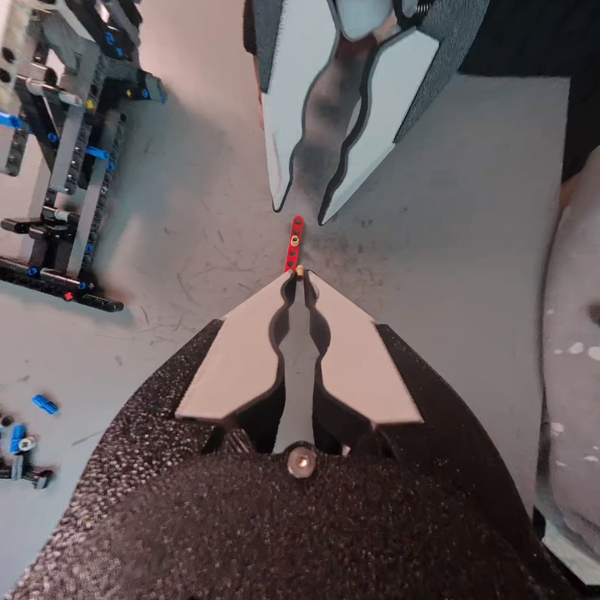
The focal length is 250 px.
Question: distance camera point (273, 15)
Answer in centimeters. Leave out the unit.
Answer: 10.6

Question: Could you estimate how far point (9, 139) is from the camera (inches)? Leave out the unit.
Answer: 5.4

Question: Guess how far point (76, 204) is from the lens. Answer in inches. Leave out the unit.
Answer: 7.0

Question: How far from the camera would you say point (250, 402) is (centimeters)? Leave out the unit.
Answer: 6.7

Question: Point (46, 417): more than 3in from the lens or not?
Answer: yes

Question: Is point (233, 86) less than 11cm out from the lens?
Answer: no

